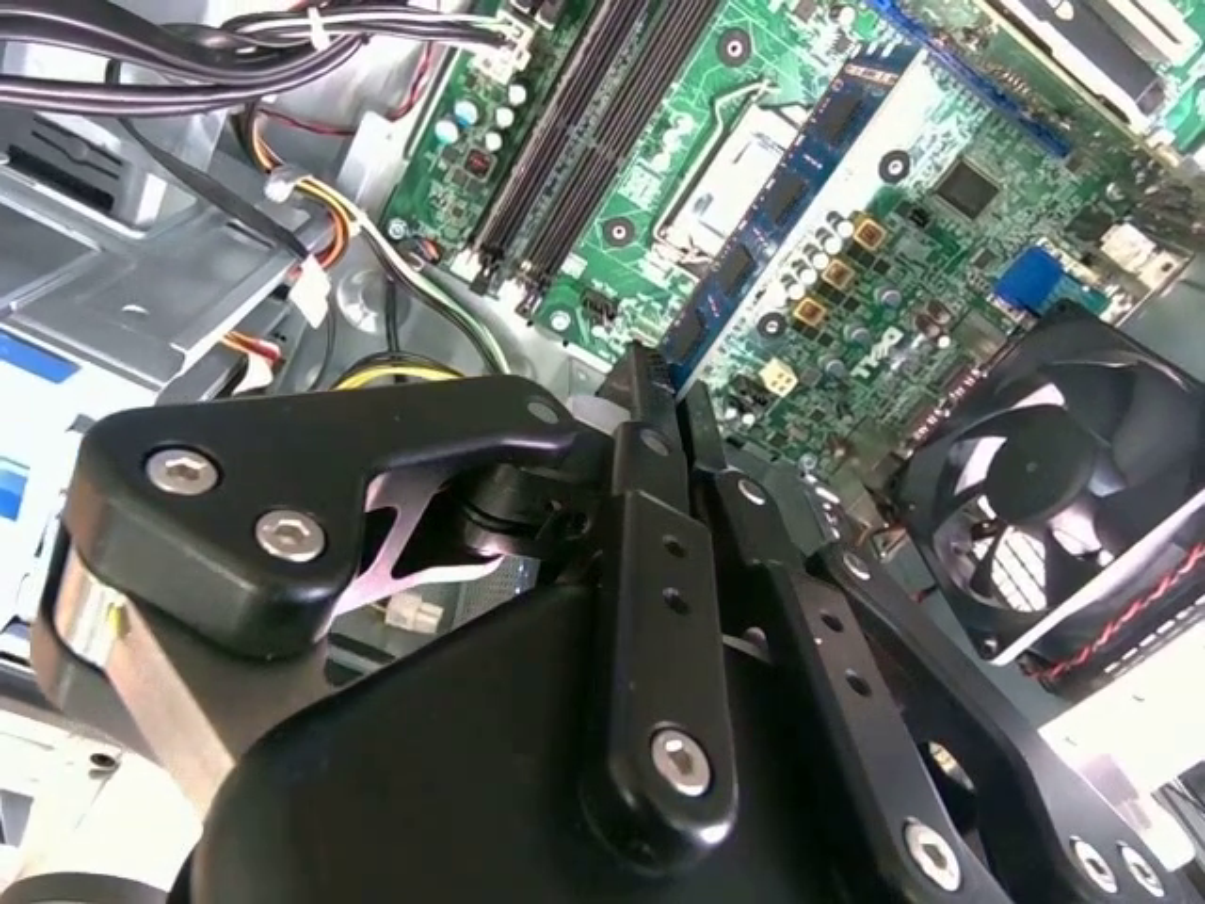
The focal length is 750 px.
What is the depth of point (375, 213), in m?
0.289
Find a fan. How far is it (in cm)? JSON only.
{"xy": [1064, 460], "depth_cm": 22.3}
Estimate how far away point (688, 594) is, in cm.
8.5
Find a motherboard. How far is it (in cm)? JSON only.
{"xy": [900, 211], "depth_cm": 28.6}
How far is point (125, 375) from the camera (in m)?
0.160
